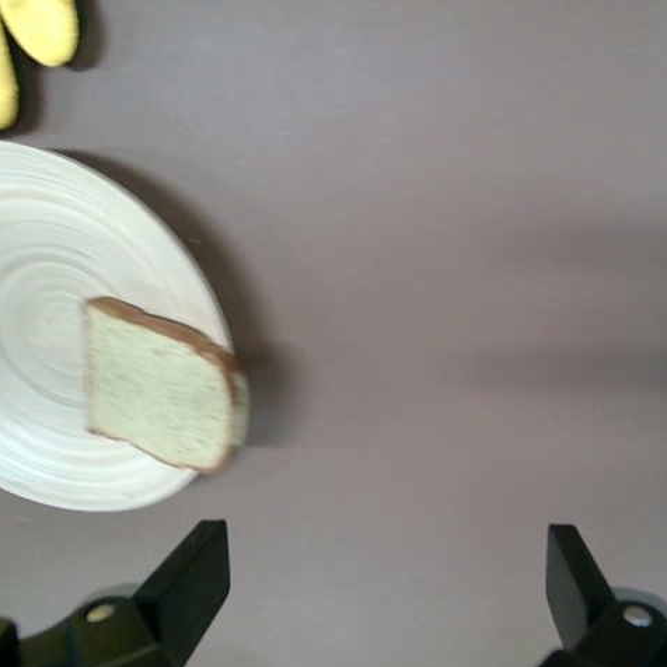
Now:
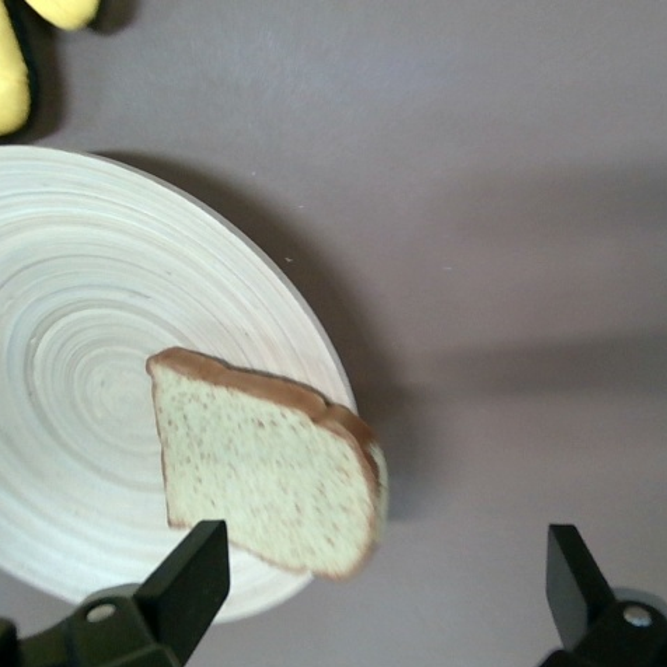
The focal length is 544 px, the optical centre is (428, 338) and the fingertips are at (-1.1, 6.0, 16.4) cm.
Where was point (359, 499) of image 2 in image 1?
[223, 410]
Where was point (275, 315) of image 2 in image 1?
[178, 278]
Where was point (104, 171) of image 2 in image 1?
[62, 165]
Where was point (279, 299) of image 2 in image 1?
[182, 266]
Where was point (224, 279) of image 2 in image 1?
[144, 249]
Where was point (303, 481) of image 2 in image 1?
[186, 396]
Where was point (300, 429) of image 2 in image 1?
[187, 358]
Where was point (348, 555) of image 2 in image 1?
[213, 453]
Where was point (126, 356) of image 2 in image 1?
[67, 299]
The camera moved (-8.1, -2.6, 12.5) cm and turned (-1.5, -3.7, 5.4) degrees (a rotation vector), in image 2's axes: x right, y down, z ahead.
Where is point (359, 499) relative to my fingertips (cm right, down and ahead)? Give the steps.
Same point in image 1: (223, 410)
Lens distortion: small
Corrected for the turn = (223, 410) rotated by (1.5, 3.7, -5.4) degrees = (270, 411)
Shift in x = 270 - 359 = -89 px
Pixels from centre = 270 - 428 = -158 px
Depth = (focal length × move right - pixels from centre × move ahead) / shift = (544 × (-8.1) - (-158) × 12.5) / (-89) = (-4406.4 - (-1975)) / (-89) = -2431.4 / (-89) = 27.3 cm
Right of the camera = (x - centre x) × depth / focal length = (359 - 428) × 27.3 / 544 = -3.5 cm
Down from the camera = (y - centre y) × depth / focal length = (499 - 338) × 27.3 / 544 = 8.1 cm
From the fingertips = (right, down, depth) - fingertips = (-3.5, 8.1, 27.3) - (-1.1, 6.0, 16.4) = (-2.4, 2.1, 10.9) cm
Between the fingers? no
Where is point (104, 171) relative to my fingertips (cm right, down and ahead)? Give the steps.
Same point in image 1: (62, 165)
Lens distortion: small
Corrected for the turn = (62, 165) rotated by (1.5, 3.7, -5.4) degrees = (94, 189)
Shift in y = 189 - 171 = 18 px
Pixels from centre = 189 - 338 = -149 px
Depth = (focal length × move down - pixels from centre × move ahead) / shift = (544 × (-2.6) - (-149) × 12.5) / 18 = (-1414.4 - (-1862.5)) / 18 = 448.1 / 18 = 24.9 cm
Right of the camera ≈ -15.0 cm
Down from the camera ≈ -7.8 cm
From the fingertips = (right, down, depth) - fingertips = (-15.0, -7.8, 24.9) - (-1.1, 6.0, 16.4) = (-13.9, -13.8, 8.5) cm
Between the fingers? no
